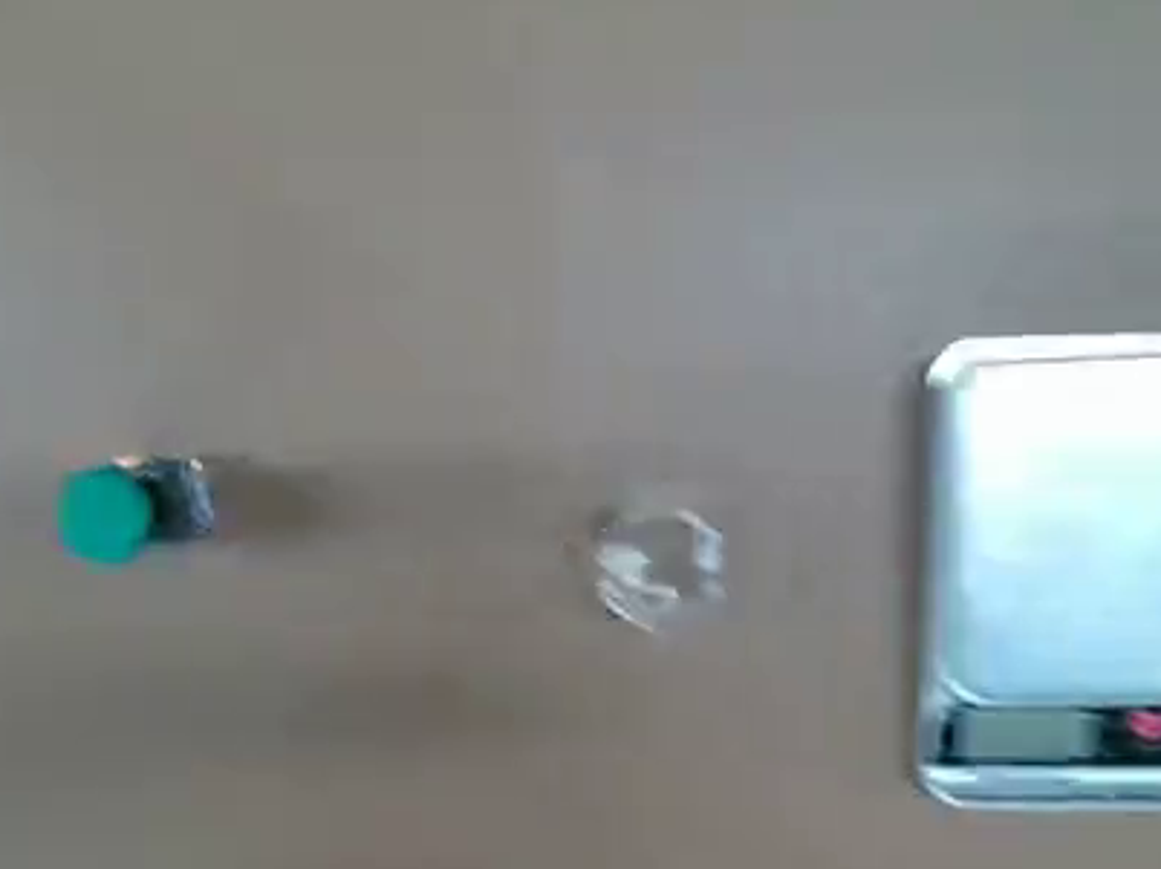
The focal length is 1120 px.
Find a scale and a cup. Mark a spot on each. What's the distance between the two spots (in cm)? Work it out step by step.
Scale: pixel (1116, 567), depth ~ 45.9 cm
Cup: pixel (654, 567), depth ~ 50.2 cm
Gap across the image ~ 18.7 cm
Depth gap = 50.2 - 45.9 = 4.3 cm
Total distance = sqrt(gap across the image**2 + depth gap**2) = sqrt(18.7**2 + 4.3**2) = 19.2 cm
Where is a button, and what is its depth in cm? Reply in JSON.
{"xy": [119, 515], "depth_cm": 43.6}
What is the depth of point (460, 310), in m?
0.487
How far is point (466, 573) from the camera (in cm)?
50.9
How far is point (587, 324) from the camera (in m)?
0.484
